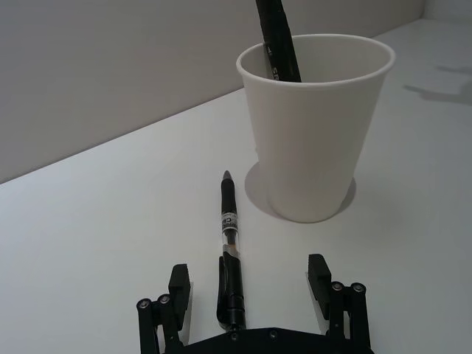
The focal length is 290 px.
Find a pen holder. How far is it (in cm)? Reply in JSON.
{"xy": [310, 123], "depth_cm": 15.3}
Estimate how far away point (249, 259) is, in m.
0.201
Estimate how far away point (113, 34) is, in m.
0.291
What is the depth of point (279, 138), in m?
0.169
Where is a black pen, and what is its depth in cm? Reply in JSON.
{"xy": [274, 25], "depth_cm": 18.1}
